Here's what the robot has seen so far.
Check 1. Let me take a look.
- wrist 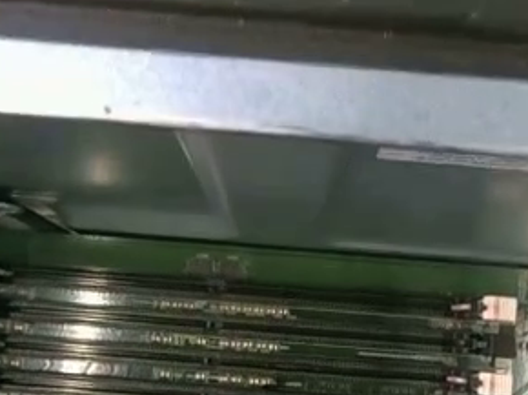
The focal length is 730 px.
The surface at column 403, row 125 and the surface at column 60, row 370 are 17 centimetres apart.
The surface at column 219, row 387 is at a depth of 20 centimetres.
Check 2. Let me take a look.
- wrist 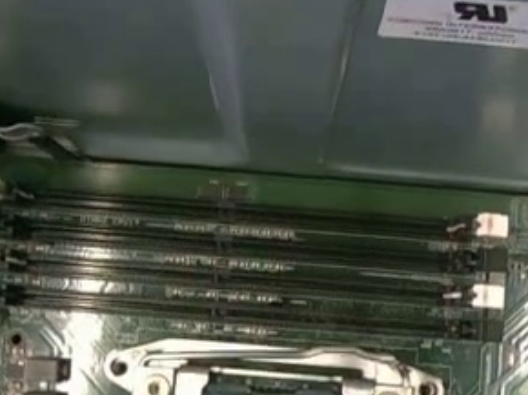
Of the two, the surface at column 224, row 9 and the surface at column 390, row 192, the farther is the surface at column 390, row 192.
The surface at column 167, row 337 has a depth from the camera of 22 centimetres.
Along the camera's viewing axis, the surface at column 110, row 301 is 22 centimetres out.
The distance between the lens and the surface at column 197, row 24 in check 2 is 13 centimetres.
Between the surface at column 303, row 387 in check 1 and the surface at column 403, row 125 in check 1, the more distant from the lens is the surface at column 303, row 387 in check 1.
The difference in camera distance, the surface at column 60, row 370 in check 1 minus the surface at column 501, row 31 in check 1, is 14 centimetres.
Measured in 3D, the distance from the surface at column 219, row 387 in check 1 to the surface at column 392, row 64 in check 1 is 15 centimetres.
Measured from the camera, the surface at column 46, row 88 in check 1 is 6 centimetres away.
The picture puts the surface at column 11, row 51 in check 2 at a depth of 16 centimetres.
